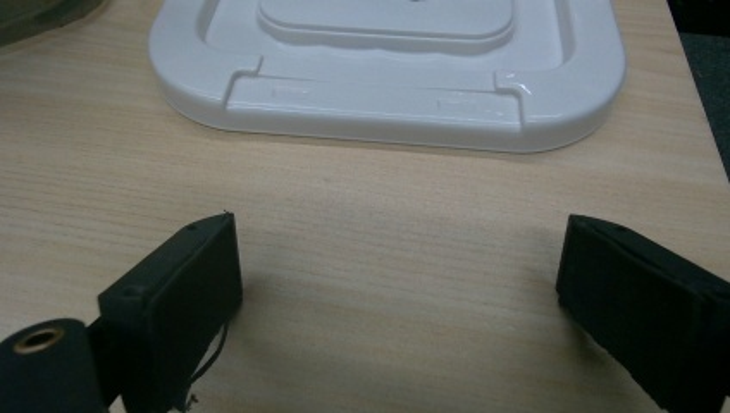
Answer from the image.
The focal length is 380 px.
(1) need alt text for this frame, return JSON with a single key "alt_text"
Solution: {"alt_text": "Two black gripper fingers over a light wood-grain surface, with a white plastic lid ahead of them"}
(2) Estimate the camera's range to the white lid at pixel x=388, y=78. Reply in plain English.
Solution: Roughly 13.2 cm from the viewpoint.
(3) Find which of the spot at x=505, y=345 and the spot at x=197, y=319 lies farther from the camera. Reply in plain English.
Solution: The spot at x=505, y=345 is the more distant one.
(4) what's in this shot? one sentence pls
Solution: A wrist-camera view of a pale wood-grain tabletop with a white plastic lid-like object at the top and a dark gripper finger on either side at the bottom.
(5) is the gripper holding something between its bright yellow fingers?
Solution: The fingers are black, not yellow, and there's nothing between them.
